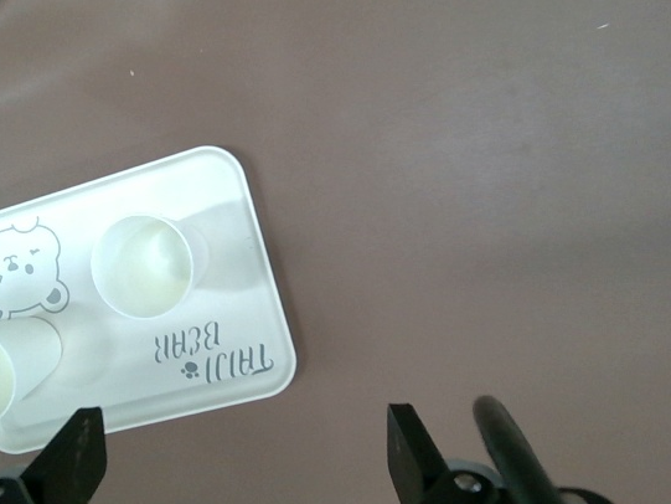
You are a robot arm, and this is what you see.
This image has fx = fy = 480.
Is the target, the tray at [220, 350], left or right of where the fingers are? Left
Does the TCP fall short of the tray after 10 cm along its heading? (Y/N) Y
